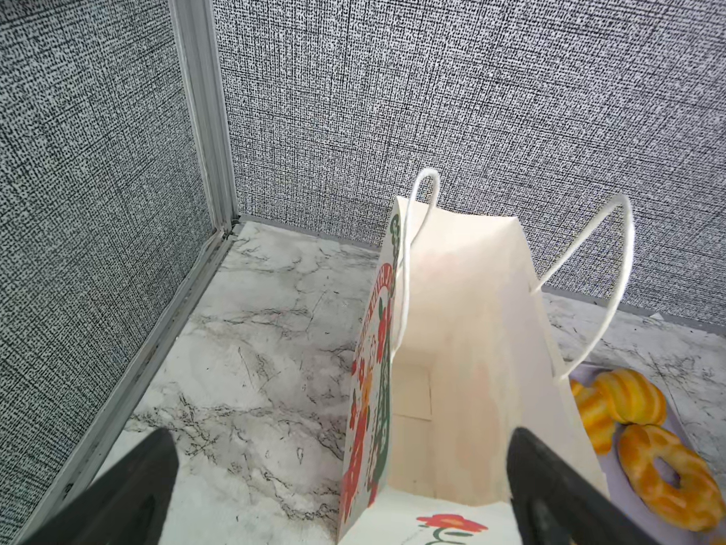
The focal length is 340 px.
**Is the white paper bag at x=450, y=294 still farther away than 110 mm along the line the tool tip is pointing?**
Yes

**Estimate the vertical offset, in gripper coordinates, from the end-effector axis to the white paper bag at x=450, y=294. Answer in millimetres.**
113 down

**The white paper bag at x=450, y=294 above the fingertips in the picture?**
Yes

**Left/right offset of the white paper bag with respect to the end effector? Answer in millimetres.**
123 right

